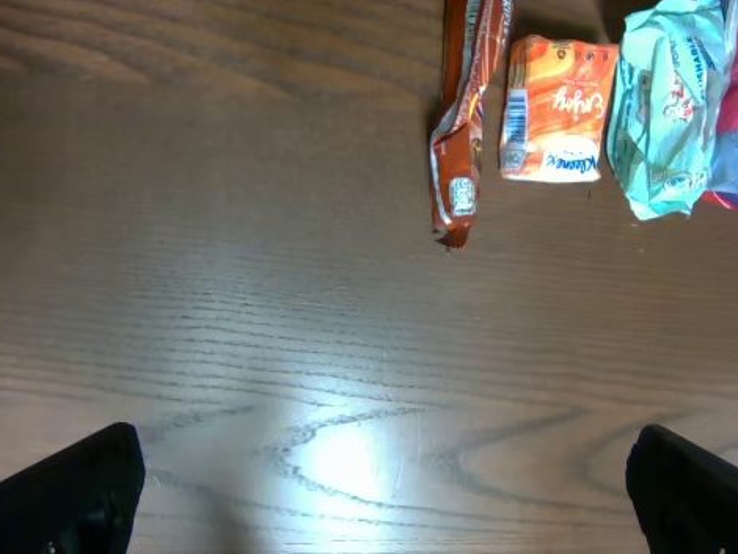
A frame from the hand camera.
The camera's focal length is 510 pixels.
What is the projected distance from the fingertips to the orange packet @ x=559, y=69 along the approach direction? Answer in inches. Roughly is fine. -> Approx. 8 in.
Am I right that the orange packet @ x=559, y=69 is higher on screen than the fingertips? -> Yes.
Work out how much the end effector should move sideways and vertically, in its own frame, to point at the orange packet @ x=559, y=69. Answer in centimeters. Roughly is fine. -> You'd move 9 cm to the right and 5 cm up.
